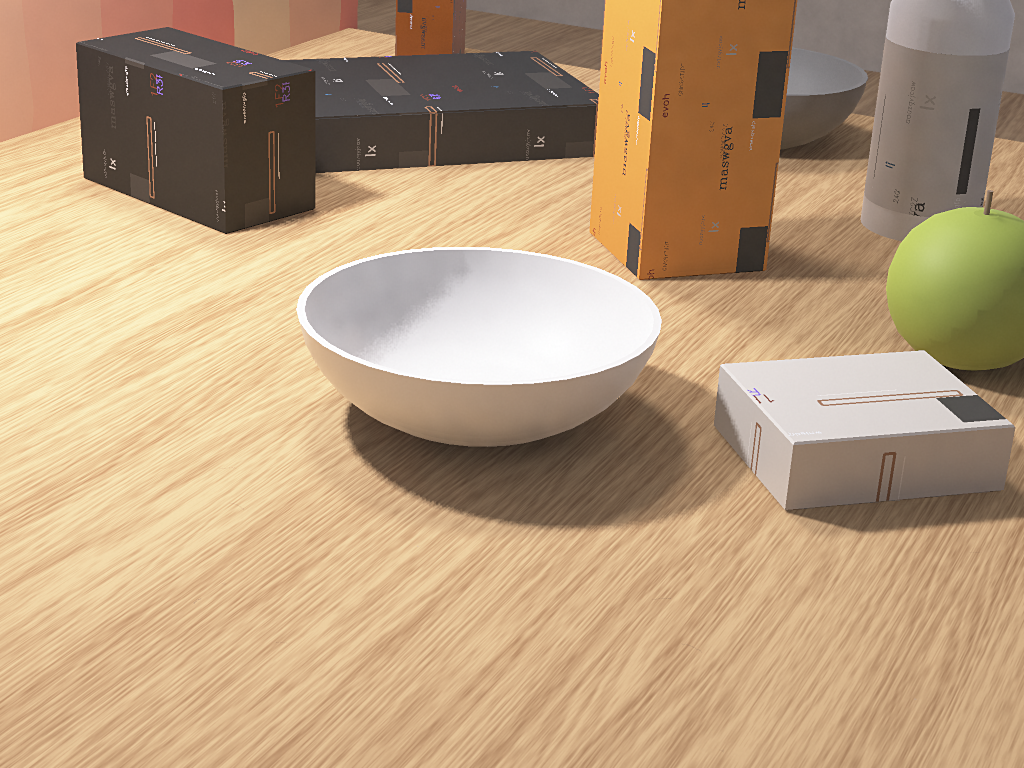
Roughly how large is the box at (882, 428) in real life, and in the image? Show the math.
Real span ≈ 10.4 cm
Edges: (726, 439), (1007, 420)
Span in pixels = √((1007 − 726)² + (439 − 420)²) = 282 px
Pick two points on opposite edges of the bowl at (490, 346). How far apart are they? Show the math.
Real span ≈ 12.7 cm
Edges: (303, 336), (649, 356)
Span in pixels = √((649 − 303)² + (356 − 336)²) = 347 px
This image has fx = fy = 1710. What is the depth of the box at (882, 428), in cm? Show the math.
Depth = focal length × real span / span in pixels = 1710 × 10.4 / 282 = 63.1 cm
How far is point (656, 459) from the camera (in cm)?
64.3
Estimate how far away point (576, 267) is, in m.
0.707
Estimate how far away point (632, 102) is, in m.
0.803
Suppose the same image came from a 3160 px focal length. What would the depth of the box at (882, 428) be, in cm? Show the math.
Depth = focal length × real span / span in pixels = 3160 × 10.4 / 282 = 116.5 cm
